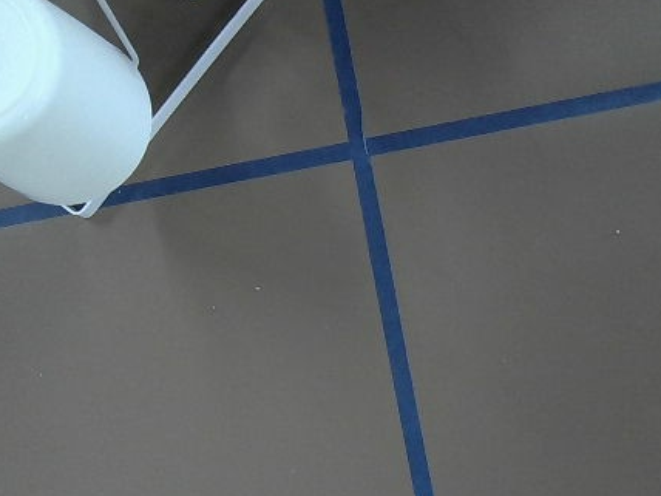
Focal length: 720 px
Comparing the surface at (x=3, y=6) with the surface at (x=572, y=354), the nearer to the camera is the surface at (x=3, y=6).
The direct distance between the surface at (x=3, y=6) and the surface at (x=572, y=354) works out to 0.307m.
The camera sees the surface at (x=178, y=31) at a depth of 0.398m.
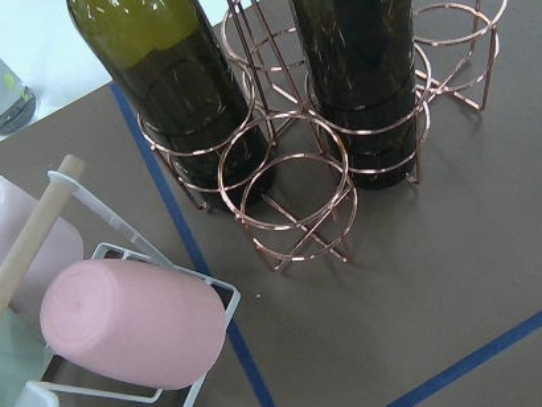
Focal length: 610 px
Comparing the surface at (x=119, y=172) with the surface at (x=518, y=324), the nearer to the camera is the surface at (x=518, y=324).
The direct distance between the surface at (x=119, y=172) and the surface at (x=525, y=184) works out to 0.358m.
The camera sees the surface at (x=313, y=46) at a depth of 0.372m.
